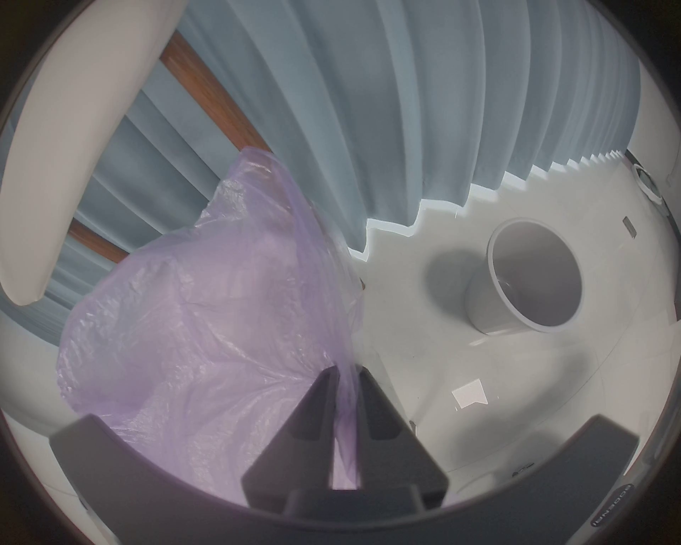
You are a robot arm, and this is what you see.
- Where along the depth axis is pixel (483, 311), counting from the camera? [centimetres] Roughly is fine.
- Along the camera's viewing axis, pixel (483, 311) is 32 cm out.
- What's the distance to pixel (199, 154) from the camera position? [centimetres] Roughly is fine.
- Measured from the camera, pixel (199, 154) is 24 cm away.
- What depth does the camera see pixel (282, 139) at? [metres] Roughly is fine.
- The estimated depth of pixel (282, 139) from the camera is 0.28 m.
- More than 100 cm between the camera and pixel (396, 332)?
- Nope
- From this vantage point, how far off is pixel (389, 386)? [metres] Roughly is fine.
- The z-distance from the camera to pixel (389, 386) is 0.43 m.
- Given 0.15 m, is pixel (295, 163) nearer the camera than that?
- Nope
